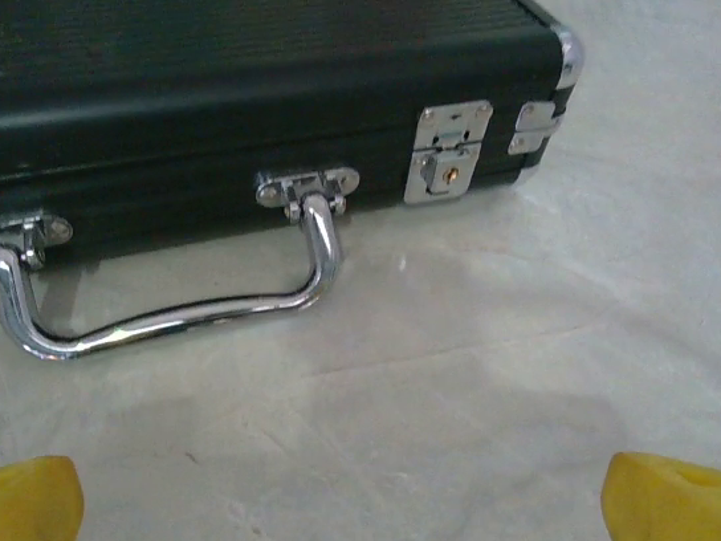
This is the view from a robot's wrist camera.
Which one's nearer, point <32, 127> or point <157, 187>? Format: JSON
Answer: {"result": "point <32, 127>"}
Would you say the black case seen at <184, 74> sits under 210 millimetres away from the camera? Format: JSON
Answer: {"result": true}
What's the z-distance of point <12, 276> from the camera? Answer in mm. No need to be exact. Format: JSON
Answer: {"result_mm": 151}
